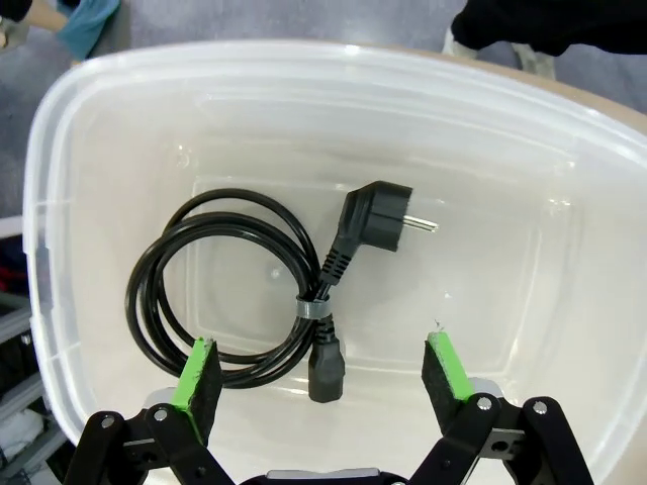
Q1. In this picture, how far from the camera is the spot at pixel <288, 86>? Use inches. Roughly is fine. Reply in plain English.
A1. The spot at pixel <288, 86> is at a depth of 5 inches.

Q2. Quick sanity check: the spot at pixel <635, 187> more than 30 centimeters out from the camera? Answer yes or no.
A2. no

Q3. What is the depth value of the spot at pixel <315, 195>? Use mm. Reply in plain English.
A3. Looking through the camera, the spot at pixel <315, 195> is about 230 millimeters away.

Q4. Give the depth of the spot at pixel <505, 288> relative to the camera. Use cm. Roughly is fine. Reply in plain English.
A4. Relative to the camera, the spot at pixel <505, 288> sits at a depth of 23 centimeters.

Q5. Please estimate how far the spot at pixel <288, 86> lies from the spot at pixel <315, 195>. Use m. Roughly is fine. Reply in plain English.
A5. The spot at pixel <288, 86> and the spot at pixel <315, 195> are 0.10 meters apart.

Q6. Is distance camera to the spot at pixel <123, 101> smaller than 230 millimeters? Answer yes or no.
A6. yes

